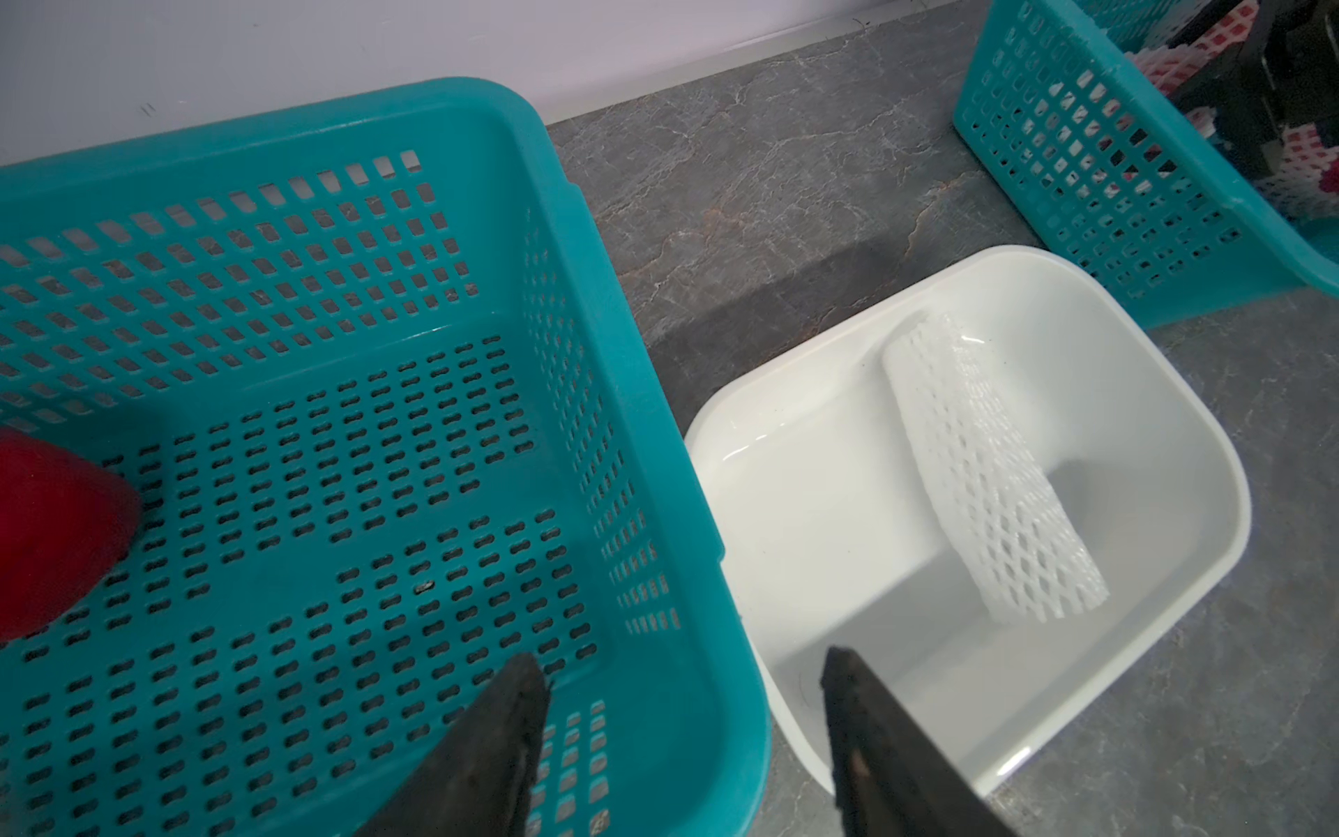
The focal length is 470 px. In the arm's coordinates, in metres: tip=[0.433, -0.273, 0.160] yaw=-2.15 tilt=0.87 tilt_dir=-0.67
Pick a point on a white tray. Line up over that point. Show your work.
White tray: pixel (844, 568)
Going straight down, the gripper lands at: (652, 653)
Offset right in the image ≈ 0.102 m
Offset up in the image ≈ 0.034 m
Image right, in the arm's axes = (cos(yaw), sin(yaw)) = (cos(-2.15), sin(-2.15)) = (-0.547, -0.837)
Image up, in the arm's axes = (-sin(yaw), cos(yaw)) = (0.837, -0.547)
Move = offset right × image right + offset up × image up = 0.102 × (-0.547, -0.837) + 0.034 × (0.837, -0.547) = (-0.027, -0.104) m
Goal = tip + move = (0.433, -0.273) + (-0.027, -0.104) = (0.406, -0.377) m
Distance to move = √((-0.027)² + (-0.104)²) = 0.107 m
Lined up before moving (within 0.02 m)? 0.107 ≥ 0.02, so no
